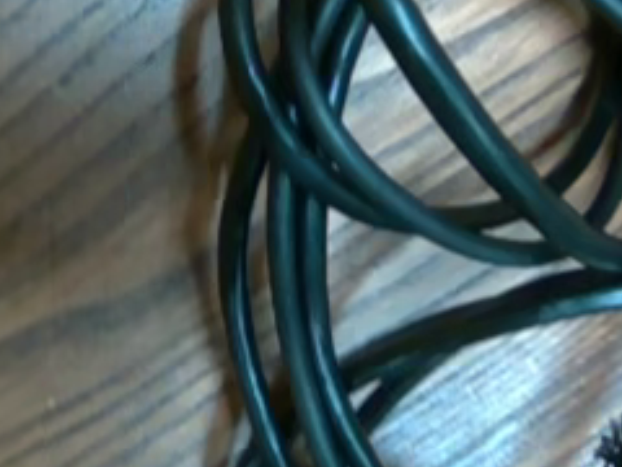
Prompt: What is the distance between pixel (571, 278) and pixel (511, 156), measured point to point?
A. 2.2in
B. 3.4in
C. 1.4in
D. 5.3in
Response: C.

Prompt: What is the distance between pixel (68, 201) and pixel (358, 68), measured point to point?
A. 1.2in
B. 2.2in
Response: B.

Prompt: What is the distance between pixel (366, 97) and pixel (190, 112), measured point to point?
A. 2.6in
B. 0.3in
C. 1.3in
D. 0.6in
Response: C.

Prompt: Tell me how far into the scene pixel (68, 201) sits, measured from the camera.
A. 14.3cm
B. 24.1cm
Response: A.

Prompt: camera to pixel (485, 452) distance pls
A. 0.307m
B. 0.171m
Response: B.

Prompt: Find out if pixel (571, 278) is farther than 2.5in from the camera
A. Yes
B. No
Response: A.

